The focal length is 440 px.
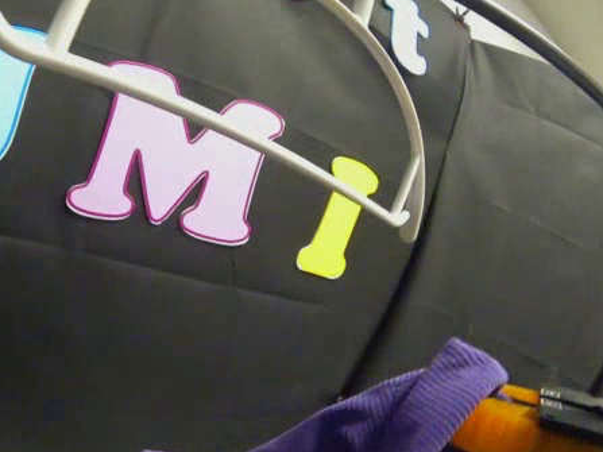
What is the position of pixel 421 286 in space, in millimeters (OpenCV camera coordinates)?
(324, 162, 1100)

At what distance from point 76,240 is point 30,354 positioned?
22.8cm

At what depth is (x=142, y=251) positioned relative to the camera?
64.2 cm

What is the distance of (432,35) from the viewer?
3.498 feet

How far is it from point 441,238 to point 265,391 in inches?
24.80

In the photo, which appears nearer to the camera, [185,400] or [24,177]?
[24,177]

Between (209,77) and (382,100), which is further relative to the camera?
(382,100)

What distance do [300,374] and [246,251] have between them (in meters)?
0.354

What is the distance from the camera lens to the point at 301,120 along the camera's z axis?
32.40 inches

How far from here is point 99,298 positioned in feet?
1.995

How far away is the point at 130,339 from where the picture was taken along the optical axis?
65.0 centimetres

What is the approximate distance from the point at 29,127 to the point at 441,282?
1.001 metres

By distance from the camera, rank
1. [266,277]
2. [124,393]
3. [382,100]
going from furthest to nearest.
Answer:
[382,100] > [266,277] > [124,393]

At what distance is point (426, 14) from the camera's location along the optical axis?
106.0 cm

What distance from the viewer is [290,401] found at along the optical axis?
89.7 centimetres

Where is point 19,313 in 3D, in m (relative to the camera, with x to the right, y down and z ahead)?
(-0.418, 0.146, 0.532)

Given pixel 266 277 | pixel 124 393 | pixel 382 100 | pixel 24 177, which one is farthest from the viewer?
pixel 382 100

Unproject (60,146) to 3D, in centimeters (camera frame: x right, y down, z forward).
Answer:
(-33.5, -14.3, 54.5)

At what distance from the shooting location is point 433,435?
0.137 meters

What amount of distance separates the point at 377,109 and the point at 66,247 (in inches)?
28.80

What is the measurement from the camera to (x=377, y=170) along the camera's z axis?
0.965 m

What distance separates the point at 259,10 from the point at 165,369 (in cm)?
79.1

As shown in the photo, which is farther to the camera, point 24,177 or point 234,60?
point 234,60
